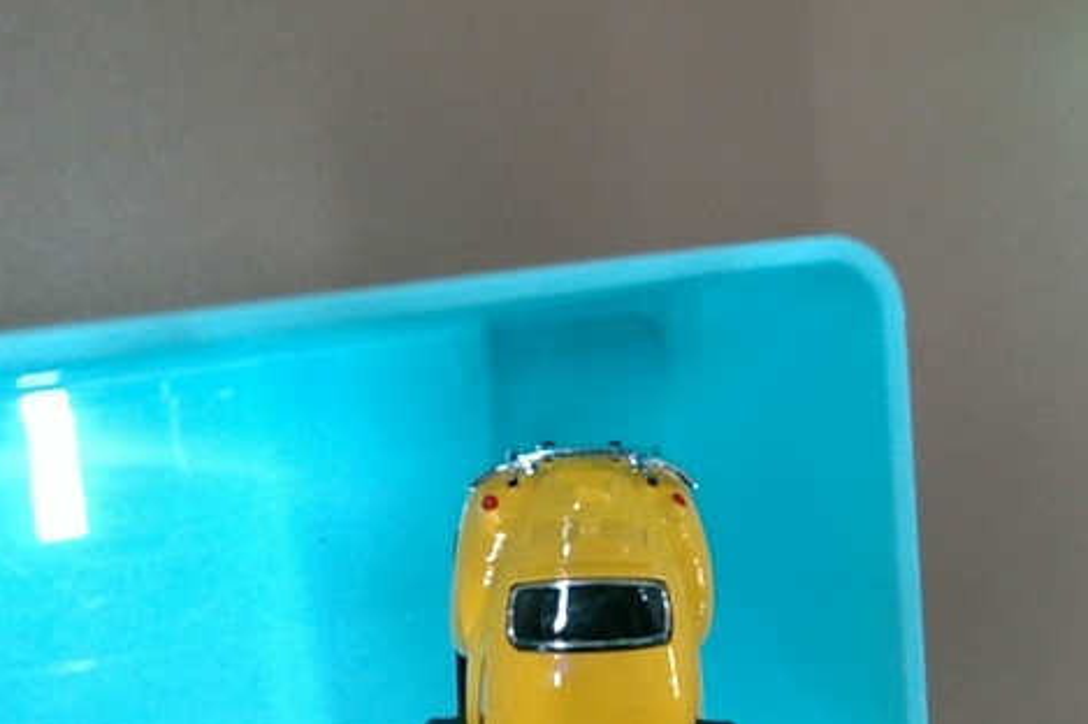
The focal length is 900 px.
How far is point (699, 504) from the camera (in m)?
0.25
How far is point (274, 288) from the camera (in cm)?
21.3
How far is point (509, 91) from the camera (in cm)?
22.7
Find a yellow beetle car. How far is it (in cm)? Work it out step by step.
Position in the image: (585, 560)
Endpoints: (467, 713), (699, 713)
Size in the image = 699 - 467 = 232 px
Actual size ≈ 3.8 cm
Distance from the camera = focal length * actual size / size in the image = 900 * 3.8 / 232 = 14.7 cm
